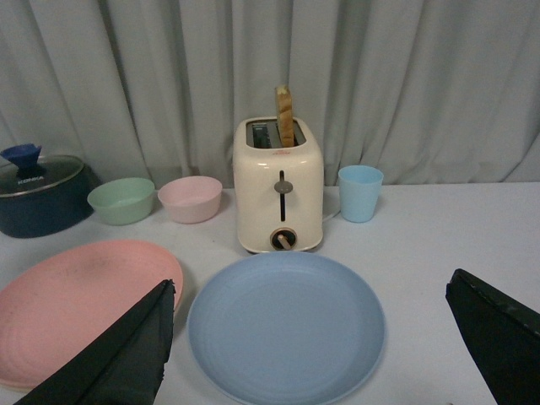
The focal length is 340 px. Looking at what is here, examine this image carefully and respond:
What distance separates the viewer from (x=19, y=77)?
0.567 metres

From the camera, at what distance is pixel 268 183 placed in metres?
0.445

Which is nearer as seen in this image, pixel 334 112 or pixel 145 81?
pixel 145 81

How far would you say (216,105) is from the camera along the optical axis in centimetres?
59.0

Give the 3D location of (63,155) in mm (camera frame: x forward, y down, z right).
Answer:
(652, -100, -404)

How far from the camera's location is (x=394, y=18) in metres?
0.517

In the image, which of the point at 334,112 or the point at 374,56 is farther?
the point at 334,112

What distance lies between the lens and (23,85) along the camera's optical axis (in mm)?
578

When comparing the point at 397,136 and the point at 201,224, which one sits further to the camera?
the point at 397,136

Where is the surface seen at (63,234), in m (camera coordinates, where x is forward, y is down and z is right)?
(0.583, 0.048, -0.361)

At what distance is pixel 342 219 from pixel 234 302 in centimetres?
26.1

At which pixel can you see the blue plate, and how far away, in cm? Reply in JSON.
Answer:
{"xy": [287, 324], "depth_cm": 39.7}

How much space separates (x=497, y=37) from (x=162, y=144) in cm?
60.0

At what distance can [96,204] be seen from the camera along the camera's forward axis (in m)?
0.602

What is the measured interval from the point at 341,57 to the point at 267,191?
294mm

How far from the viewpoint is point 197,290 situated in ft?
1.499

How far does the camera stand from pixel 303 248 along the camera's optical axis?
0.499 m

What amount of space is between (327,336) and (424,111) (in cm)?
45.6
